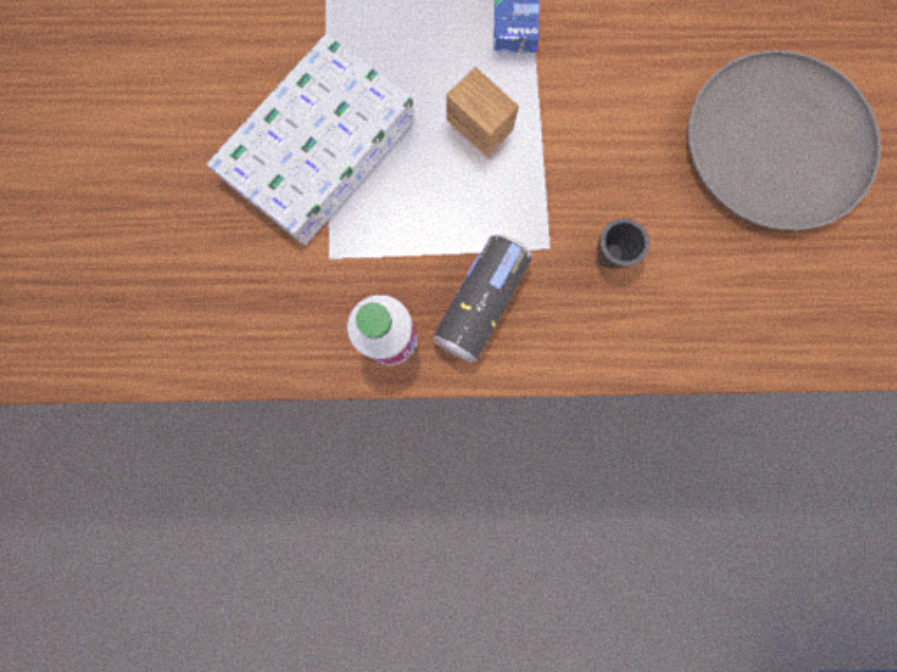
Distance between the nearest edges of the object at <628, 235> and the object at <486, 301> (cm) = 7
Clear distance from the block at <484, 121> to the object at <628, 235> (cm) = 16
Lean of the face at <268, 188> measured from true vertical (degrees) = 90
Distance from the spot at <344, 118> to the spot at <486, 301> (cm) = 26
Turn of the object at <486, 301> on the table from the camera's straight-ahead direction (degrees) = 28
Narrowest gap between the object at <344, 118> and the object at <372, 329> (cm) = 12
